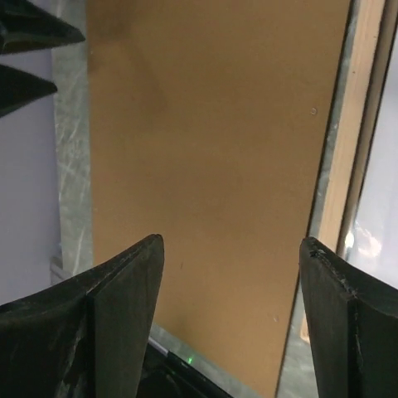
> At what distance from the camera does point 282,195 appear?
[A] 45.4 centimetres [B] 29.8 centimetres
B
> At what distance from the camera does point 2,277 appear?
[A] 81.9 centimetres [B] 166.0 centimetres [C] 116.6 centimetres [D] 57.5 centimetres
D
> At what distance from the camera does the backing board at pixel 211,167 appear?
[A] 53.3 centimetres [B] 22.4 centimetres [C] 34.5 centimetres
C
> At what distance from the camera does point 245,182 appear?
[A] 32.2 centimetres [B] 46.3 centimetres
A
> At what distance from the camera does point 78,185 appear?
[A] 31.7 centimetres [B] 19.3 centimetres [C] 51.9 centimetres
C
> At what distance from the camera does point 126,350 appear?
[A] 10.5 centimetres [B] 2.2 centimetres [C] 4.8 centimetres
A
